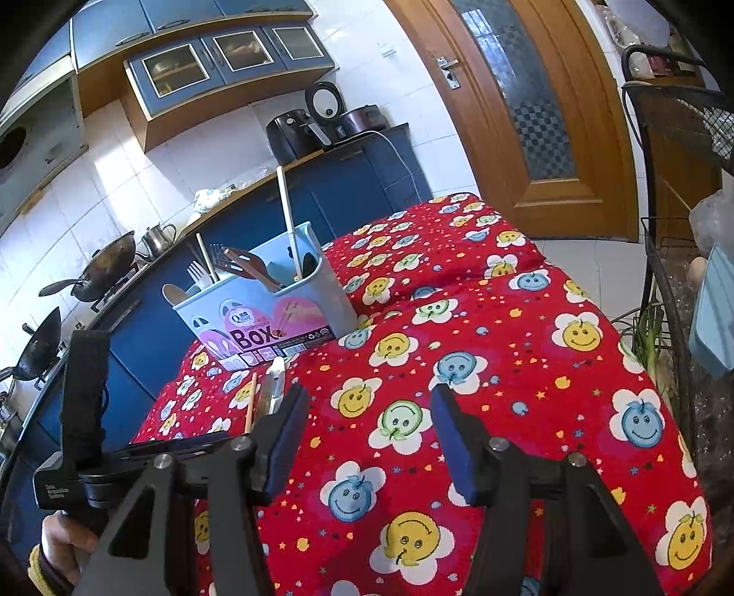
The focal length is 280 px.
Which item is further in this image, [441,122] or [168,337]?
[441,122]

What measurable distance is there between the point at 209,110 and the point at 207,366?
1.274 m

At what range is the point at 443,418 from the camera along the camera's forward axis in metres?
0.099

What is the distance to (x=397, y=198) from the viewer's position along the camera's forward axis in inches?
50.60

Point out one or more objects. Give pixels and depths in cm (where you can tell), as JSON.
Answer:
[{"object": "black wire rack", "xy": [670, 256]}, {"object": "box", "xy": [275, 316], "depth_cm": 26.6}, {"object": "wooden door", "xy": [518, 114], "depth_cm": 88.0}]

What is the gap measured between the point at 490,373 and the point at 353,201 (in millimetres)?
1074

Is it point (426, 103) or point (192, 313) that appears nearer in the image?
point (192, 313)

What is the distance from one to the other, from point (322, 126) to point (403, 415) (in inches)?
58.95

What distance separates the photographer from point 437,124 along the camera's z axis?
116.5 cm

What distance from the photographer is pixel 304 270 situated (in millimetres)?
252

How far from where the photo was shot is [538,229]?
47.09 inches

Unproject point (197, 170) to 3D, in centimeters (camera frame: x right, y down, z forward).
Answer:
(-81.9, -71.0, 102.7)

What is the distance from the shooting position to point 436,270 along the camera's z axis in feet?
0.956

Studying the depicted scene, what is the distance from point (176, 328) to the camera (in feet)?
2.186

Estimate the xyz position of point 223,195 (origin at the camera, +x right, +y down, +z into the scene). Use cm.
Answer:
(-43.7, -37.2, 71.2)

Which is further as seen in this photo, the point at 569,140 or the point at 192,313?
the point at 569,140

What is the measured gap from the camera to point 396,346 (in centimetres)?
22.3

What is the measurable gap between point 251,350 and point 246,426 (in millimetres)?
100
